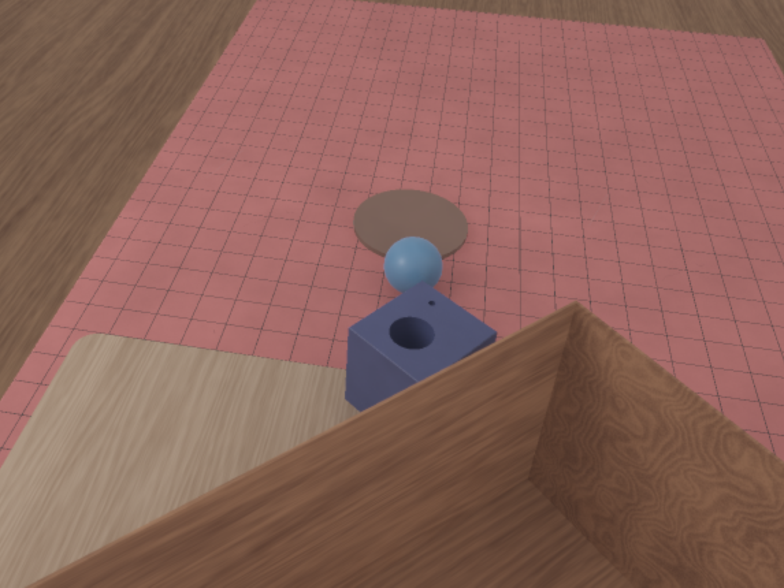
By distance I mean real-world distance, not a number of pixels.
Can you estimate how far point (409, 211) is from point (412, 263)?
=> about 102 mm
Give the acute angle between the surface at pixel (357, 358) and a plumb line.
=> about 0 deg
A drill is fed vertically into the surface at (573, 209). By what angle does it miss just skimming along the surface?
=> about 90 deg
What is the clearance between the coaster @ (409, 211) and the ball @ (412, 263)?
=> about 11 mm
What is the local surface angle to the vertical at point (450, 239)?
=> about 89 deg
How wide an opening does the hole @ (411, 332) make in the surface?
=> about 25 mm
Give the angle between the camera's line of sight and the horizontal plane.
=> about 42 deg
